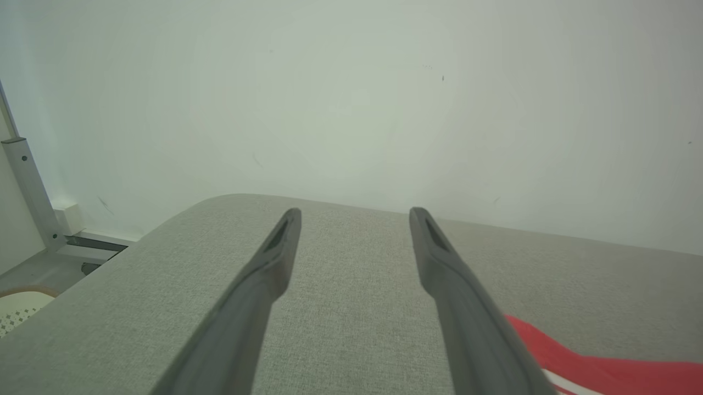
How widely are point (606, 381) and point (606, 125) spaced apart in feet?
1.830

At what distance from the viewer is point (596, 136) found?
21.48 inches

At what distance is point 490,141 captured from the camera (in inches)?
22.58

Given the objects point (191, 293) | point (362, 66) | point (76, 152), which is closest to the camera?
point (191, 293)

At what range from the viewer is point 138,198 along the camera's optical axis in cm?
72.1

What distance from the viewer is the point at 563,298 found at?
30.7 centimetres

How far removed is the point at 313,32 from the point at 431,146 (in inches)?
13.37

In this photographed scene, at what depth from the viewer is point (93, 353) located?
0.699ft

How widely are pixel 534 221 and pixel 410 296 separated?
52.2 cm

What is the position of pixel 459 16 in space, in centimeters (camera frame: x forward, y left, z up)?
(48.7, -20.2, 36.3)

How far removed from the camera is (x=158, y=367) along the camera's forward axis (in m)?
0.207

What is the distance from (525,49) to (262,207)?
0.580m

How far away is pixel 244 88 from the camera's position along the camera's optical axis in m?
0.578

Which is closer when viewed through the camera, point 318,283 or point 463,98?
point 318,283

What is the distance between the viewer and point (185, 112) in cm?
61.2

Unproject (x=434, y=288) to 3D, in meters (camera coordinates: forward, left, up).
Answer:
(0.082, -0.025, -0.025)

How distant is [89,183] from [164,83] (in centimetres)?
40.1

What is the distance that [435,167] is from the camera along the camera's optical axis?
1.997 ft

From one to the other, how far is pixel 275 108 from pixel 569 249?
2.050ft

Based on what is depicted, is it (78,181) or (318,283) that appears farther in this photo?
(78,181)

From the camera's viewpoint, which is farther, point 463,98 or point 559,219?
point 559,219

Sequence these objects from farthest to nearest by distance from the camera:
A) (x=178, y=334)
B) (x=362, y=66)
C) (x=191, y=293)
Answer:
(x=362, y=66), (x=191, y=293), (x=178, y=334)

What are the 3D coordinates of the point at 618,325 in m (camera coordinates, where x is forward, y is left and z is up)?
(0.274, -0.291, -0.128)
